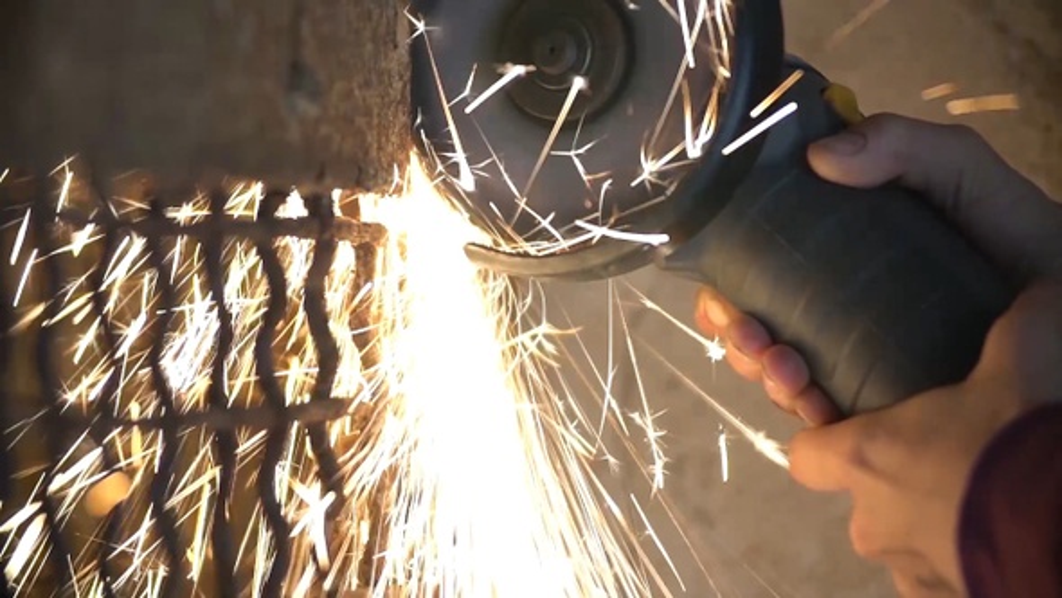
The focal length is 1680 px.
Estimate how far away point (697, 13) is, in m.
0.642
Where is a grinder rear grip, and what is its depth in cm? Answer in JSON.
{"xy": [845, 269], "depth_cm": 66.0}
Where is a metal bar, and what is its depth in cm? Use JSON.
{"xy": [51, 397], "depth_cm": 60.1}
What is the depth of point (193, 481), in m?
0.660
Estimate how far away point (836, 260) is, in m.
0.662
